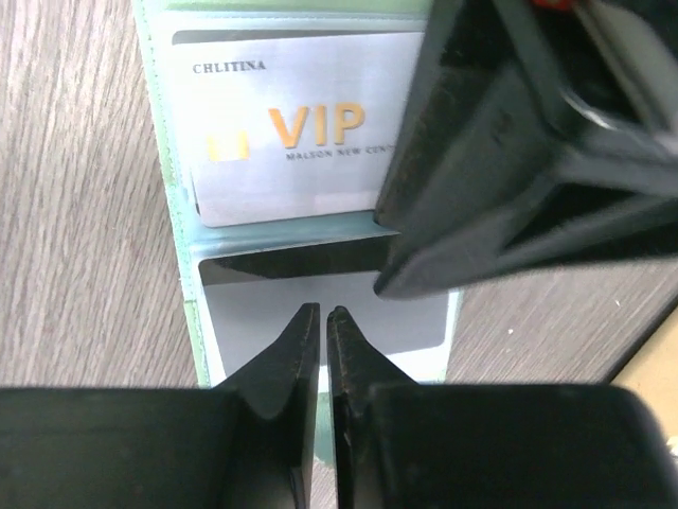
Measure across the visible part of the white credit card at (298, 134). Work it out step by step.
Real span ≈ 5.3 cm
Edges: (293, 37), (303, 216)
Apparent span = √((303 - 293)² + (216 - 37)²) = 179 px
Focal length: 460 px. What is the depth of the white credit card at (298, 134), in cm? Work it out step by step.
Distance from the camera = focal length × real span / apparent span = 460 × 5.3 / 179 = 13.6 cm
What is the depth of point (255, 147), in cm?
13.1
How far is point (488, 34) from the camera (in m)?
0.099
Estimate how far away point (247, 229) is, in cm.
14.7
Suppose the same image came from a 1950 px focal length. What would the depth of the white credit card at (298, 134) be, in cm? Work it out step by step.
Distance from the camera = focal length × real span / apparent span = 1950 × 5.3 / 179 = 57.7 cm
